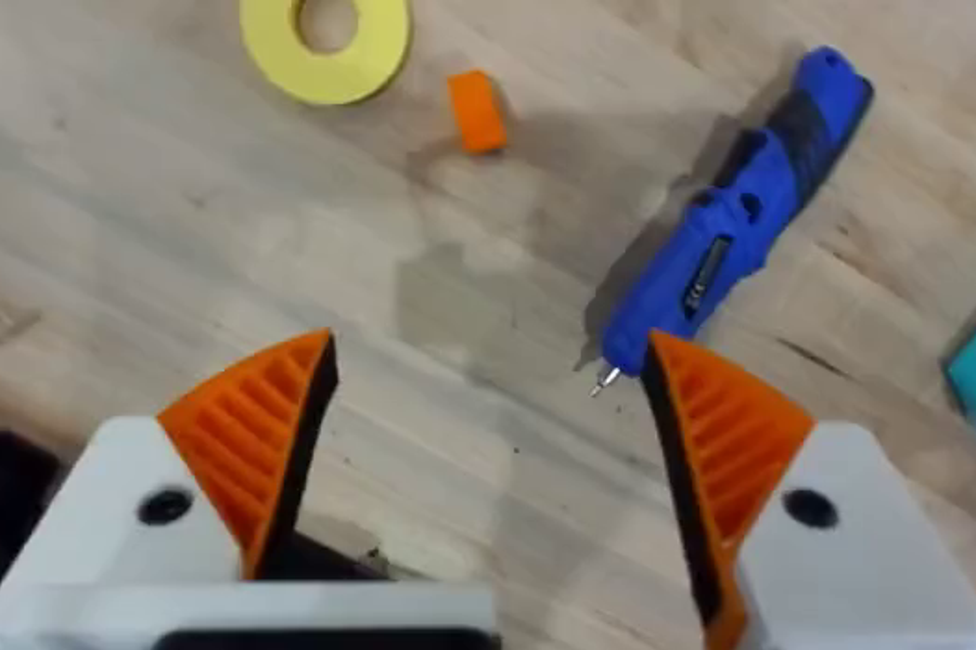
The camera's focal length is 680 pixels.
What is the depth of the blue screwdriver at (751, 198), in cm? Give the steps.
Actual size ≈ 20.6 cm
Endpoints: (623, 374), (849, 64)
Size in pixels = sqrt((849 - 623)^2 + (374 - 64)^2) = 384 px
Distance = focal length * actual size / size in pixels = 680 * 20.6 / 384 = 36.5 cm
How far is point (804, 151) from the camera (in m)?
0.368
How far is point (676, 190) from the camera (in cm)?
40.8
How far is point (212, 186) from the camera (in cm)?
40.3
